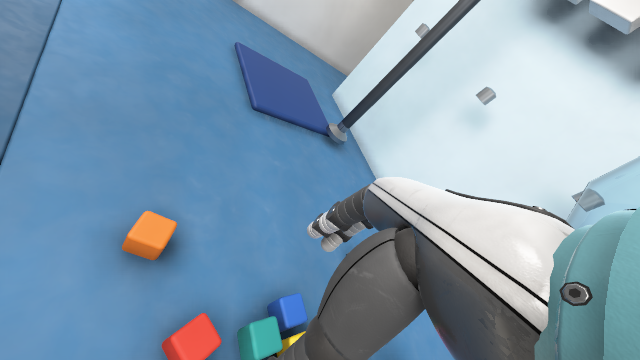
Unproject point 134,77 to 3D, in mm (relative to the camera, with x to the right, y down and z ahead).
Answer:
(-338, -187, 449)

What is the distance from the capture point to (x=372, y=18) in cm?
124.8

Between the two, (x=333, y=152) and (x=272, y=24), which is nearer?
(x=333, y=152)

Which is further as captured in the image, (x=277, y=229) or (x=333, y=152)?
(x=333, y=152)

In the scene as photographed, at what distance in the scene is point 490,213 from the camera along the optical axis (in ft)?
0.211

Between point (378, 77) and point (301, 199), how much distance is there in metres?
0.634

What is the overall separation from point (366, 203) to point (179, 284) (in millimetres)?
297

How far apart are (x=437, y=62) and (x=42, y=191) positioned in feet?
3.052

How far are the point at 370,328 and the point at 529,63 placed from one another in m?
0.808

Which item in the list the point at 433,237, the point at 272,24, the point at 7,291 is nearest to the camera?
the point at 433,237

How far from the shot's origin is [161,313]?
0.280 m

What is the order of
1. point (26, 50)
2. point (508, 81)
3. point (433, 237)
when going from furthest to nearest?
point (508, 81), point (26, 50), point (433, 237)

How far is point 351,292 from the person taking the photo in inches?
3.21

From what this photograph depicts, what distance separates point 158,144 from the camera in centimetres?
40.2

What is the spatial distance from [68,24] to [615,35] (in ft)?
3.459

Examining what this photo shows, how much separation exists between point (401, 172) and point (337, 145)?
0.231 metres

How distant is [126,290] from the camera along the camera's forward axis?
272 mm

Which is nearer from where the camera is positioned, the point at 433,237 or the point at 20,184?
the point at 433,237

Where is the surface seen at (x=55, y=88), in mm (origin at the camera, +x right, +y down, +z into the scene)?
(-374, -129, 348)

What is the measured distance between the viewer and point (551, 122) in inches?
22.42

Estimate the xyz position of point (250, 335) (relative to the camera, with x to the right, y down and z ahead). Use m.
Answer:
(-0.083, 0.185, 0.293)

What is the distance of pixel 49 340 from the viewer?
0.720ft

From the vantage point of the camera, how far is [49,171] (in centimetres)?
28.9
